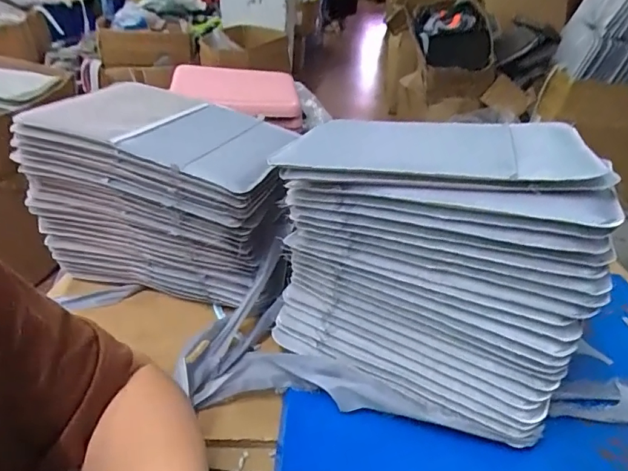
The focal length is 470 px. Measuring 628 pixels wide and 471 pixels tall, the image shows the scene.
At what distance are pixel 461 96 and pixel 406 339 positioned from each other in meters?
2.34

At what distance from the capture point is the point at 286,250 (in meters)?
0.58

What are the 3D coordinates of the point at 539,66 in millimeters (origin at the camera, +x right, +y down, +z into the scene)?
(1135, -849, 2364)

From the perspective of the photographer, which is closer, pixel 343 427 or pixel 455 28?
pixel 343 427

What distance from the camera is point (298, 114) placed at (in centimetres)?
117.7

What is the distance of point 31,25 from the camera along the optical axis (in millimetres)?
2177

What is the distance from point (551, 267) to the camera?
1.375 feet

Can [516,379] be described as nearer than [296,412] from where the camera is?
Yes

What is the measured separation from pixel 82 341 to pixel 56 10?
8.042 feet

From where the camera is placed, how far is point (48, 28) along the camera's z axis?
7.314 feet

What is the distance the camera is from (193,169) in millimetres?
531

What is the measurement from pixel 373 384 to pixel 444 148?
1.096 ft

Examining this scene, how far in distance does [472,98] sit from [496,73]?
0.18 meters

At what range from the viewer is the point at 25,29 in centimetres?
224.5

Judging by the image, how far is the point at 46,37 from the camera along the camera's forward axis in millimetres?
2201

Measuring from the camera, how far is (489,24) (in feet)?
7.41

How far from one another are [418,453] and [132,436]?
12.51 inches

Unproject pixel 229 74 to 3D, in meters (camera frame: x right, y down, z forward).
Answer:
(-0.226, -0.429, 1.268)

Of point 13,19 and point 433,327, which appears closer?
point 433,327

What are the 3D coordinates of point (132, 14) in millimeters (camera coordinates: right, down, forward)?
(-902, -1097, 2373)

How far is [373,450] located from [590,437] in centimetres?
23.9

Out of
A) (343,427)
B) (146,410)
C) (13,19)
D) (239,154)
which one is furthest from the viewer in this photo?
(13,19)

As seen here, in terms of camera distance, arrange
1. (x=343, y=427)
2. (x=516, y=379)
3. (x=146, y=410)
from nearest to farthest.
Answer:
1. (x=146, y=410)
2. (x=516, y=379)
3. (x=343, y=427)
